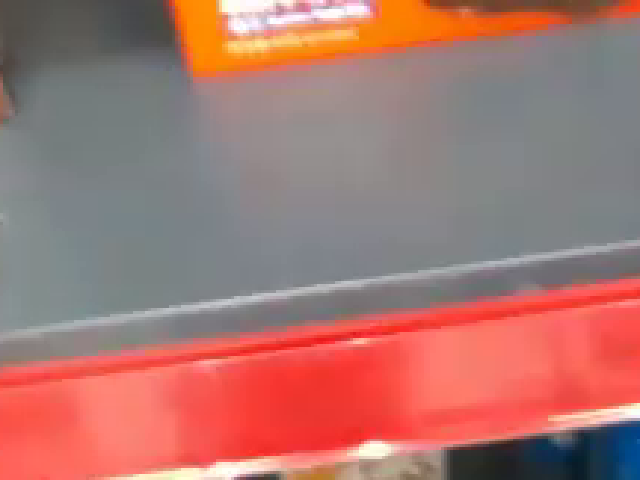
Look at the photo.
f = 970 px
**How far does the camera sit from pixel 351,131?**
~31 cm.

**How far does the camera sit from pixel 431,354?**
~26 cm.

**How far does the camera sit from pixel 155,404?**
~26 cm.

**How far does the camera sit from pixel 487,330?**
~26 cm.

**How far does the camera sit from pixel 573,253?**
~26 cm.

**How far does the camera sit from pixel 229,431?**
~26 cm.

